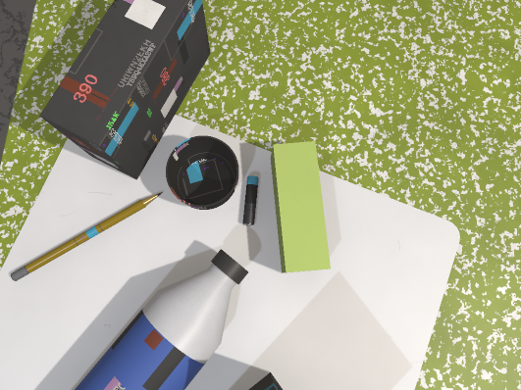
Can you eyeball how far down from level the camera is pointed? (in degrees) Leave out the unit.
80
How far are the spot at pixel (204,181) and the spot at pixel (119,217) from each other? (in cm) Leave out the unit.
8
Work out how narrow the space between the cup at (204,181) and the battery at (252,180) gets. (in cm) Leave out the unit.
1
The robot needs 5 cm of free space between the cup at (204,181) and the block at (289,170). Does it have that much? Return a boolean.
false
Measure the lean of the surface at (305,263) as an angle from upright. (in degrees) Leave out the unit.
90
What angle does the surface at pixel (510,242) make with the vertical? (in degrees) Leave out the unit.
90
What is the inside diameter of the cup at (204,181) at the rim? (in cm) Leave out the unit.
6
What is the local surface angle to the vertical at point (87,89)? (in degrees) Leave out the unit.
90
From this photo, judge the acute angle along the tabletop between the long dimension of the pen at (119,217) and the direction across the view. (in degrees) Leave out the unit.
31
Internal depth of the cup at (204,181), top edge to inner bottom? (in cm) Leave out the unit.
5
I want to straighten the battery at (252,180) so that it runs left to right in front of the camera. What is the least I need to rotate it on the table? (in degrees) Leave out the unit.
85
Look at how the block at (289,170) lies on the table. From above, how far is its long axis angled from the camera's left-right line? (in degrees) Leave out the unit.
85
